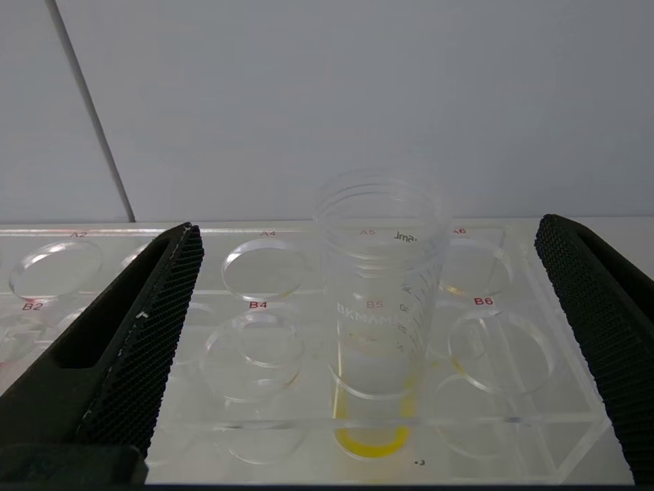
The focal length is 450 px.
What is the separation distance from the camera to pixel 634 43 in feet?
0.74

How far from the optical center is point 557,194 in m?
0.28

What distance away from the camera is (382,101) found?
0.801ft

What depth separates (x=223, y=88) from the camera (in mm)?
239

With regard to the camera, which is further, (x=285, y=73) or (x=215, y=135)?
(x=215, y=135)

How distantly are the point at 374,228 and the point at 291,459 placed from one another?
16.0 centimetres

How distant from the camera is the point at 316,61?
0.757ft

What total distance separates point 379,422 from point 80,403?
8.1 centimetres

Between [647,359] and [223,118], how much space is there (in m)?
0.23

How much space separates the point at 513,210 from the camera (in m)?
0.29

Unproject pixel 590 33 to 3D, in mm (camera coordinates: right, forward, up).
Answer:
(134, 222, 108)

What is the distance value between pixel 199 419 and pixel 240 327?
0.150ft

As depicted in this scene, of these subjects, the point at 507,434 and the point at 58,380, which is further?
the point at 507,434

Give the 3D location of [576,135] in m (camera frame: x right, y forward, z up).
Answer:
(0.148, 0.259, 0.065)

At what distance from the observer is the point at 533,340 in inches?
8.54

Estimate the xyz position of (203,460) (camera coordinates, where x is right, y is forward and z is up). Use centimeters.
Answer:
(-4.6, 16.5, -8.0)

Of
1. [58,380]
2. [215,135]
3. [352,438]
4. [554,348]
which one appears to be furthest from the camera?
[215,135]

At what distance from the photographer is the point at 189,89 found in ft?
0.79

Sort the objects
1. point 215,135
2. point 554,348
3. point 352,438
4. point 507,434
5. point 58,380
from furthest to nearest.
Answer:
1. point 215,135
2. point 554,348
3. point 507,434
4. point 352,438
5. point 58,380

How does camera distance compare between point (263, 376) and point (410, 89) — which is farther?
point (410, 89)

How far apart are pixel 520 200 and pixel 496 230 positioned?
26 millimetres

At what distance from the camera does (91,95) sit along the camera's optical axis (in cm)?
24.0
